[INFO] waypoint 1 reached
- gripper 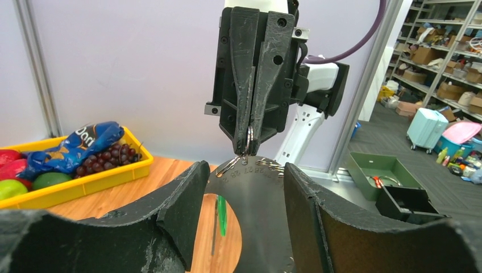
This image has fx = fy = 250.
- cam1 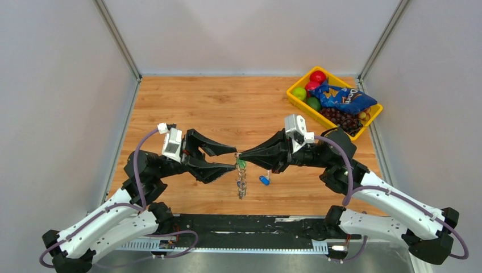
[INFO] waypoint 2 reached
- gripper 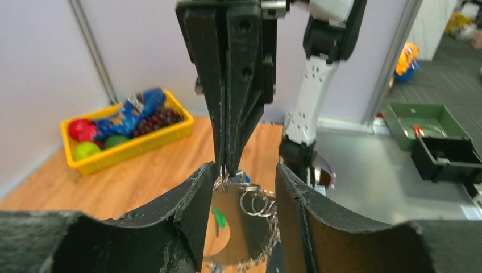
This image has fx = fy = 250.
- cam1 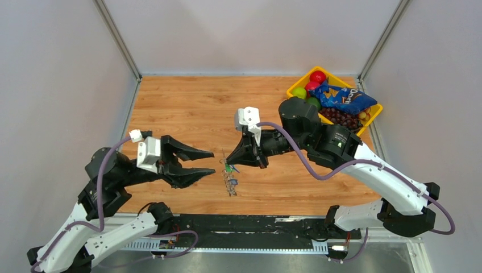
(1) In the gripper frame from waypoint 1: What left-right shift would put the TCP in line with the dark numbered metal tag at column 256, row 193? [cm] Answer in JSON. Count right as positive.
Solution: {"right_cm": 0.8}
